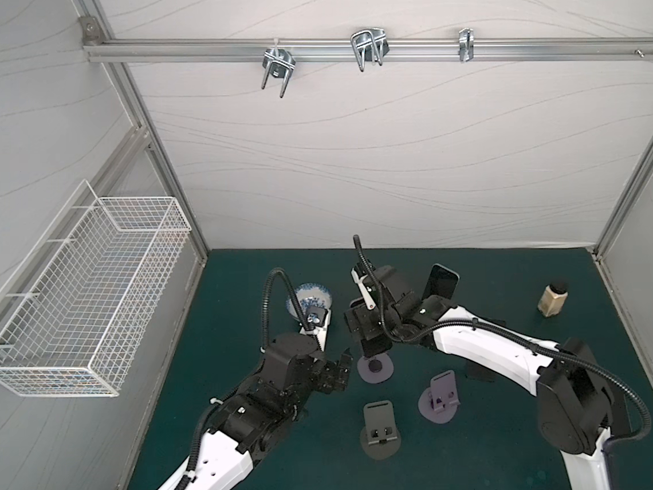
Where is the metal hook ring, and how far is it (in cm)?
(465, 50), 79.7 cm
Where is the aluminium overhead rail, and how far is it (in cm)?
(396, 49), 80.2 cm
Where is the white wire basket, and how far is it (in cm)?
(72, 318), 69.4 cm
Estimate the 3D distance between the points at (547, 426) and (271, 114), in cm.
84.4
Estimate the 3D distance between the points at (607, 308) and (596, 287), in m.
0.086
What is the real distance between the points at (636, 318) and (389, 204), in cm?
74.0
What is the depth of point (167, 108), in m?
0.934
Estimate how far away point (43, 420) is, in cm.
68.6
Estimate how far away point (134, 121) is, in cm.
92.9
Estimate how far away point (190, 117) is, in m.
0.948
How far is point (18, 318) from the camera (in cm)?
60.3
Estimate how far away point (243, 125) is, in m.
0.971
